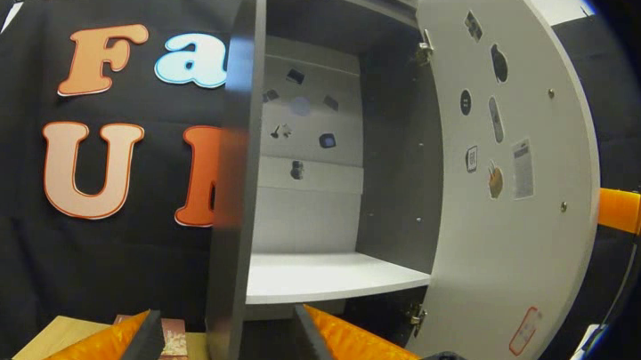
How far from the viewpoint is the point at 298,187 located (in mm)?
691

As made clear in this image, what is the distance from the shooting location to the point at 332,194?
73.6 cm

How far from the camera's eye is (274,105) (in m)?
0.686

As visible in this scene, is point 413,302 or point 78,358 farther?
point 413,302

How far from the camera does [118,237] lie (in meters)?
0.624

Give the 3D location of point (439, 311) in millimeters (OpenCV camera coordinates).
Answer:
(240, 256, 440)

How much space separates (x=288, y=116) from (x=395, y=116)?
10.64 inches

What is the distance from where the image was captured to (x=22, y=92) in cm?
48.6

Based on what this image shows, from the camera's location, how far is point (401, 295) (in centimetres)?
53.9

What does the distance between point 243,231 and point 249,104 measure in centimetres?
19.3

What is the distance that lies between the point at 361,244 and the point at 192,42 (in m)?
0.894

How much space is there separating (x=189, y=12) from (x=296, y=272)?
1.037m

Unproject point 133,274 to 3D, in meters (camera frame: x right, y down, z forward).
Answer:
(-0.510, 0.315, 0.635)

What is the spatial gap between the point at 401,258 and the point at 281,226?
29.5cm

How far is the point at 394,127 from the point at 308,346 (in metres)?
0.636

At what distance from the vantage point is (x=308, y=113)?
72.7cm

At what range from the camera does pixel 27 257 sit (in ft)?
1.565

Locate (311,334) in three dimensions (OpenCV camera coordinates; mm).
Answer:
(2, 81, 116)

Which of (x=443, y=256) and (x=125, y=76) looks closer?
(x=443, y=256)

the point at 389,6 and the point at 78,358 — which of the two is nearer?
the point at 78,358

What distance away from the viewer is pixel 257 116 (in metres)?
0.358
